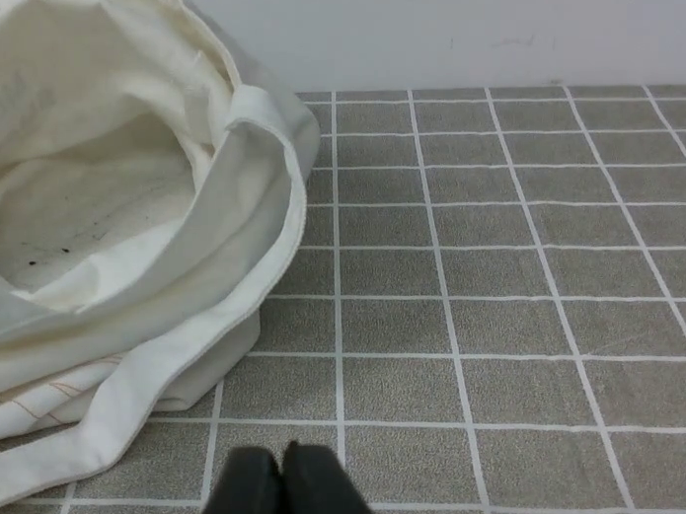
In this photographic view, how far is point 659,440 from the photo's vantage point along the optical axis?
14.07 inches

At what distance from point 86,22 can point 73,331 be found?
152 mm

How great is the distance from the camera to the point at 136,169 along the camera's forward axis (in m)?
0.49

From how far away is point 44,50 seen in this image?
39.8cm

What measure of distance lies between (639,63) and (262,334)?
359 millimetres

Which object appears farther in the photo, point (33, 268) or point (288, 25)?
point (288, 25)

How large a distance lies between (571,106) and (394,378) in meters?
0.29

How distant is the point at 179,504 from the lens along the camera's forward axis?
0.31m

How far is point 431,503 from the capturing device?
324mm

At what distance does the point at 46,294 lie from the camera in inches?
13.84

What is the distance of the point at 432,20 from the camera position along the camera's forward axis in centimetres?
58.7

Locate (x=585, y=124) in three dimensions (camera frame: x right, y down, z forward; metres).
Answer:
(0.146, -0.081, 0.571)

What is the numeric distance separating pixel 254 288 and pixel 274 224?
0.04 meters

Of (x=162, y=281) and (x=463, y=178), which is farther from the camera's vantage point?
(x=463, y=178)

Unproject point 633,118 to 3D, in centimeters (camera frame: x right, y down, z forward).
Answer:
(17.7, -8.5, 58.1)

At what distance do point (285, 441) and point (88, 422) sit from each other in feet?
0.25

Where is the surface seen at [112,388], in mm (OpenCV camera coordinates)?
(-88, 51, 336)

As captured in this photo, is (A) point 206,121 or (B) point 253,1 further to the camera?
(B) point 253,1

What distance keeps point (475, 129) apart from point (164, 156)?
0.19 m

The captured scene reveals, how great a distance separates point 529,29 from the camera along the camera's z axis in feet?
1.96

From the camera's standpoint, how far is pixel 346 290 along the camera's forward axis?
42.4cm
